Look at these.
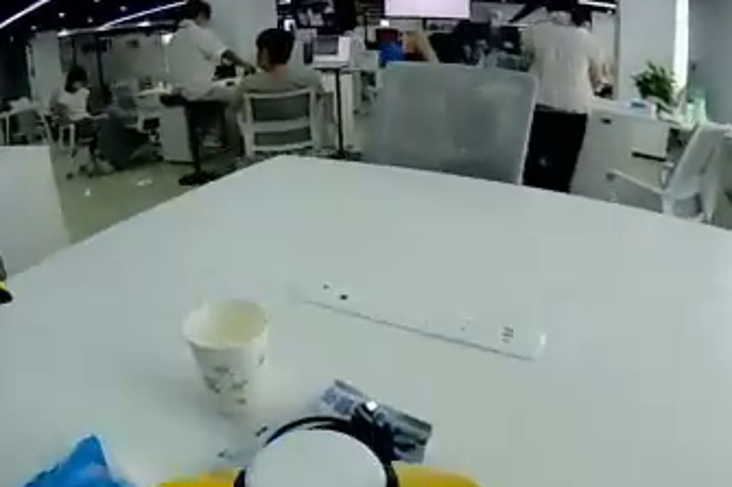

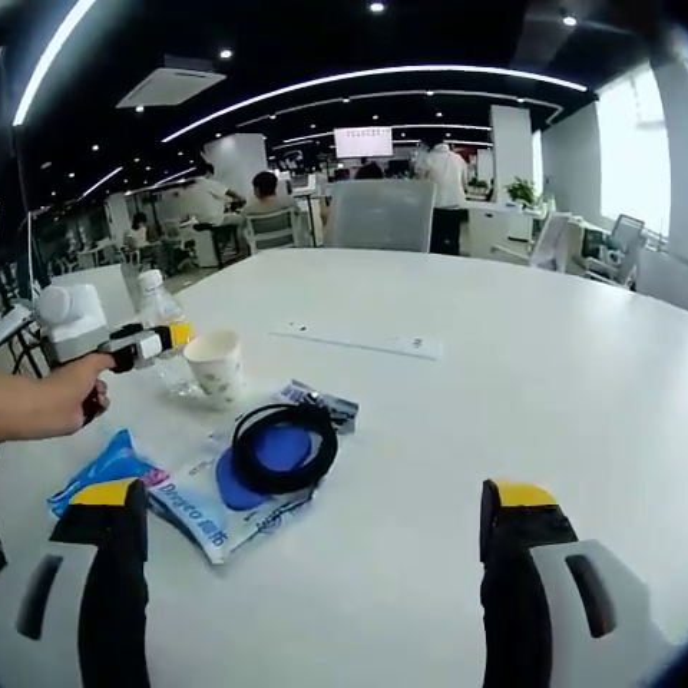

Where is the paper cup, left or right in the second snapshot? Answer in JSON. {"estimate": "left"}
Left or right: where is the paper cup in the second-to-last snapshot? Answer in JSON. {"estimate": "left"}
